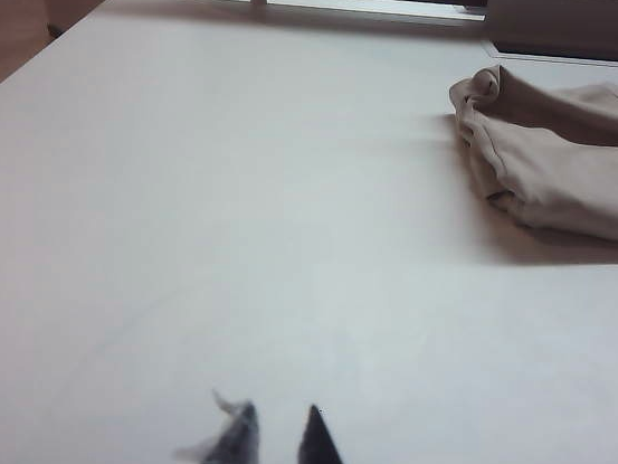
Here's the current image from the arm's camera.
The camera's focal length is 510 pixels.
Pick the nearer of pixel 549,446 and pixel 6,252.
pixel 549,446
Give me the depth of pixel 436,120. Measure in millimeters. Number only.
462
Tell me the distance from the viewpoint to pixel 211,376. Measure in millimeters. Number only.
240
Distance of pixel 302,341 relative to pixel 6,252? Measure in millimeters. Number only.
179
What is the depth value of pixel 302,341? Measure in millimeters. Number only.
257
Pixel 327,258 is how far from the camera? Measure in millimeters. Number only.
307
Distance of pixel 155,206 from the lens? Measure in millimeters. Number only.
339
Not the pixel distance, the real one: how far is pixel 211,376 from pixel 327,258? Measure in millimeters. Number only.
101
